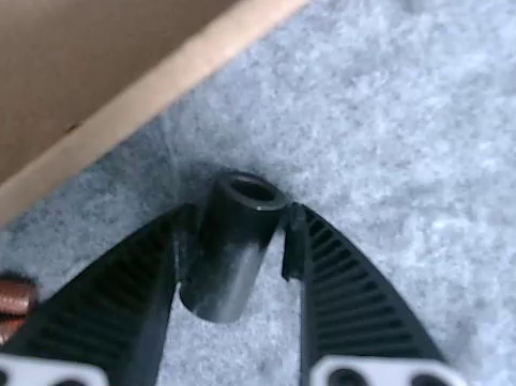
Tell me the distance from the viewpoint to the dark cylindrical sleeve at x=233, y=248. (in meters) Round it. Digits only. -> 0.11
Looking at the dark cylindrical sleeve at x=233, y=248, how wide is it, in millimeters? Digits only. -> 16
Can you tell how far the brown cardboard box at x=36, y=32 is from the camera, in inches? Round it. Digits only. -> 5
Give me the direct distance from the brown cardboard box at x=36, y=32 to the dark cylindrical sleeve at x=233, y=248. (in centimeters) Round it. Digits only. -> 7
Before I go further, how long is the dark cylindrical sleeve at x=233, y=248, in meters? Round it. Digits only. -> 0.04
